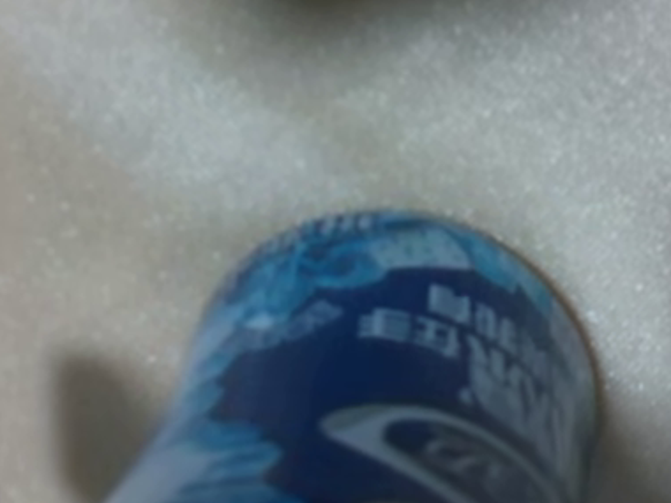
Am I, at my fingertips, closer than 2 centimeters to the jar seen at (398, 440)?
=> No.
